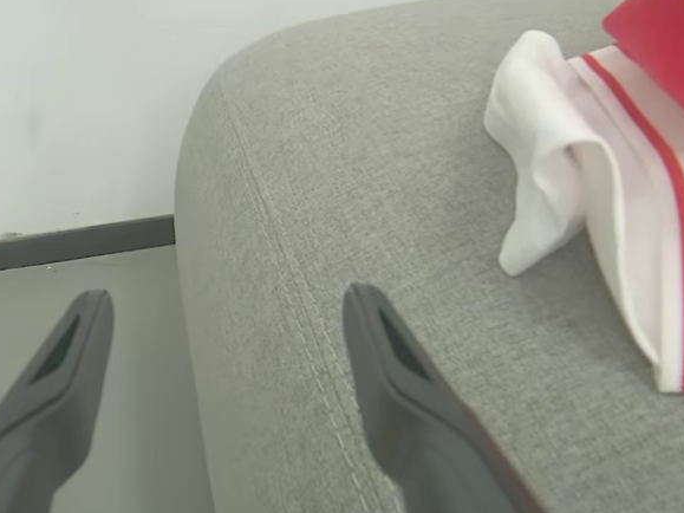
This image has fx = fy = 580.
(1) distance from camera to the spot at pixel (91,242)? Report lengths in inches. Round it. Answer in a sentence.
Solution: The spot at pixel (91,242) sits about 30in away.
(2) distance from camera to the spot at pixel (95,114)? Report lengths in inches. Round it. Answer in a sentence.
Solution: The spot at pixel (95,114) sits about 26in away.
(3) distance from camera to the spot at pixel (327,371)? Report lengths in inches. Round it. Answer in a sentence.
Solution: The spot at pixel (327,371) sits about 8in away.
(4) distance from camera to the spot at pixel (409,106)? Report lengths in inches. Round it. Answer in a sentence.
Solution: The spot at pixel (409,106) sits about 11in away.
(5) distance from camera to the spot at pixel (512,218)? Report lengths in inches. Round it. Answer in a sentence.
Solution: The spot at pixel (512,218) sits about 9in away.
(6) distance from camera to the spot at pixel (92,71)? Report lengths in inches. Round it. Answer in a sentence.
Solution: The spot at pixel (92,71) sits about 25in away.
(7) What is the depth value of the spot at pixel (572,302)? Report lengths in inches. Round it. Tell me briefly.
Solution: Depth: 7in.
